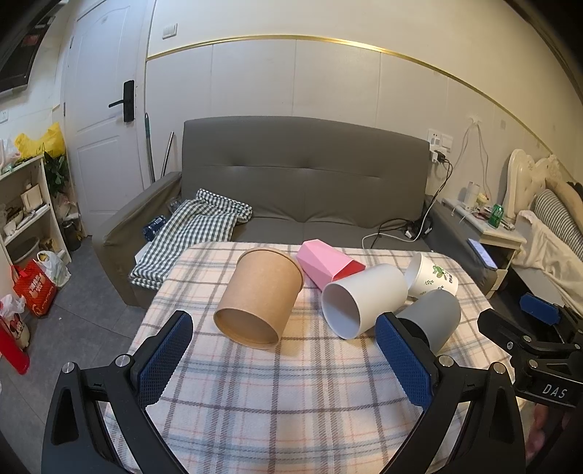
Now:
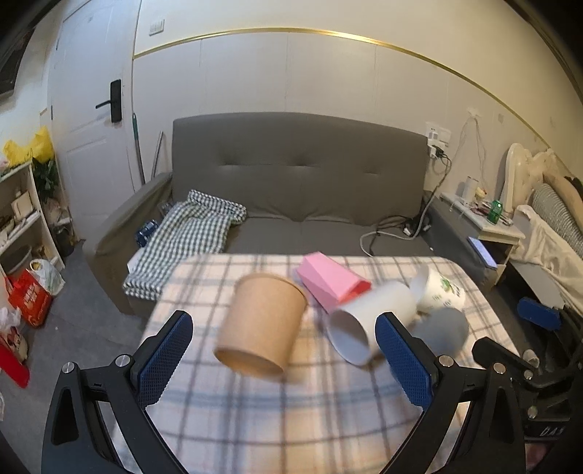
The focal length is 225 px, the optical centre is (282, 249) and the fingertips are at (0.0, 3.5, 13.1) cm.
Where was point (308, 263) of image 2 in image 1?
[307, 247]
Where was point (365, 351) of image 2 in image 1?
[357, 327]
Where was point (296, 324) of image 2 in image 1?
[292, 297]
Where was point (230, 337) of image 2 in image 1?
[229, 300]
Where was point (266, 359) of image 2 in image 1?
[261, 320]
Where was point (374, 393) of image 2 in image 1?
[366, 369]
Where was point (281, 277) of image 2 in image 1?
[279, 252]
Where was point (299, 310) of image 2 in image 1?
[295, 284]
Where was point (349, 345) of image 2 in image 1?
[342, 321]
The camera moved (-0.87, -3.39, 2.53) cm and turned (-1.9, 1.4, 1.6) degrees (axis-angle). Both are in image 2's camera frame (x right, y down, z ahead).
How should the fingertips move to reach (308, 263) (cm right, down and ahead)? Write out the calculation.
Match in image 1: (307, 247)
Lens distortion: small
Corrected for the turn = (307, 247) rotated by (1.9, -1.4, -1.6) degrees = (301, 239)
Shift in y = 239 − 263 = -24 px
Pixels from centre = 239 − 249 = -10 px
Depth = (focal length × move down − pixels from centre × move ahead) / shift = (225 × (-3.39) − (-10) × 2.53) / (-24) = (-762.75 − (-25.3)) / (-24) = -737.45 / (-24) = 30.7 cm
Right of the camera = (x − centre x) × depth / focal length = (308 − 282) × 30.7 / 225 = 3.5 cm
Down from the camera = (y − centre y) × depth / focal length = (263 − 249) × 30.7 / 225 = 1.9 cm
Offset = (right, down, depth) − fingertips = (3.5, 1.9, 30.7) − (0.0, 3.5, 13.1) = (3.5, -1.6, 17.6) cm
Between the fingers? no
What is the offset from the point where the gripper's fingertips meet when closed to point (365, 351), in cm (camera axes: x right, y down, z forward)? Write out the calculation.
Match in image 1: (357, 327)
Lens distortion: too large to triangulate
Depth ≈ 23.1 cm
Right of the camera ≈ 9.7 cm
Down from the camera ≈ 11.9 cm
Offset = (right, down, depth) − fingertips = (9.7, 11.9, 23.1) − (0.0, 3.5, 13.1) = (9.7, 8.4, 10.0) cm
Between the fingers? no
